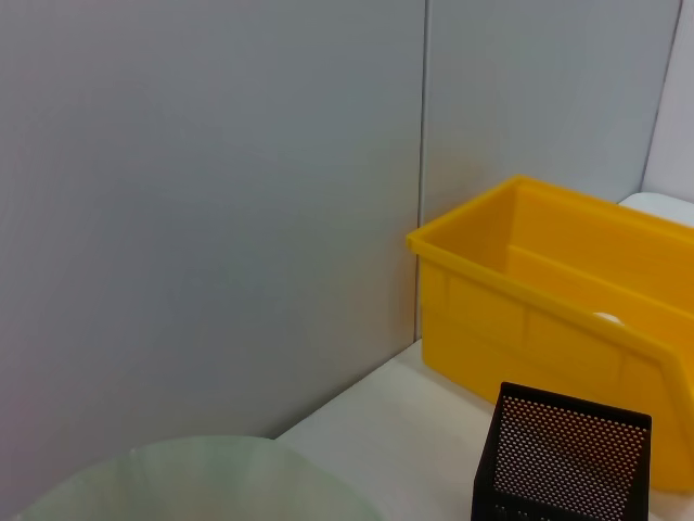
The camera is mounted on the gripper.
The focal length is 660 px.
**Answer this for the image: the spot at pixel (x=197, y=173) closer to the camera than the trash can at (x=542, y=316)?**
yep

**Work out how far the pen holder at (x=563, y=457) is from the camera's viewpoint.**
35 cm

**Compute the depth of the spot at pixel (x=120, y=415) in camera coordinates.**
37 cm

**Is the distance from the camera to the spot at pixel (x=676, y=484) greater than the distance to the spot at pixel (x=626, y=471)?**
yep

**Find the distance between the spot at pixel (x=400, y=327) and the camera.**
53 cm

